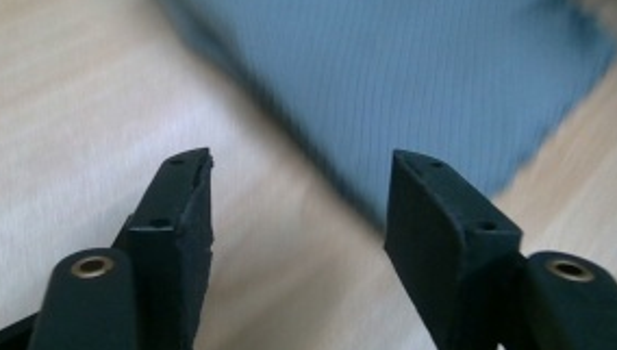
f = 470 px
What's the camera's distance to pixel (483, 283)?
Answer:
It's about 7.4 cm away.
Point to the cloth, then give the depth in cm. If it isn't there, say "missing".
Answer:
(400, 31), 16.2 cm
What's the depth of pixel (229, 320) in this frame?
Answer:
Estimated at 11.0 cm.
